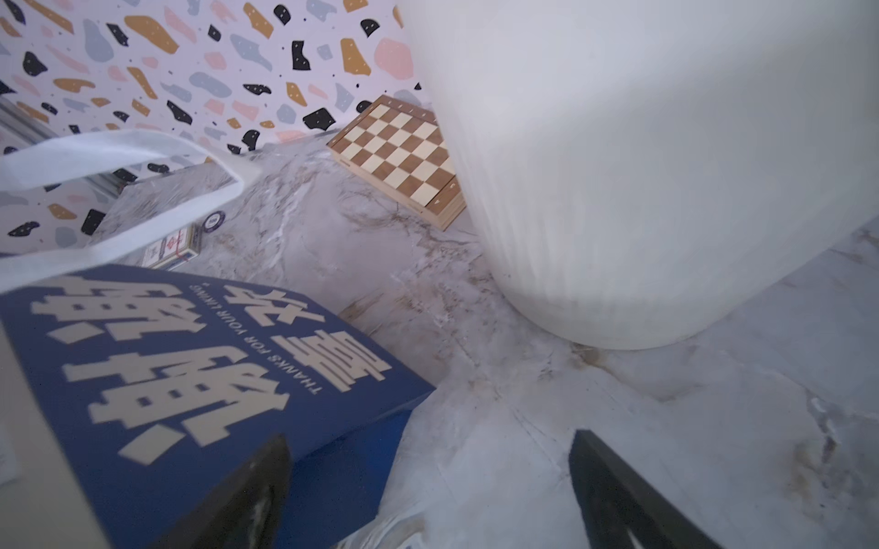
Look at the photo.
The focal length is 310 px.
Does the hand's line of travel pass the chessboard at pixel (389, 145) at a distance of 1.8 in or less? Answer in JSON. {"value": false}
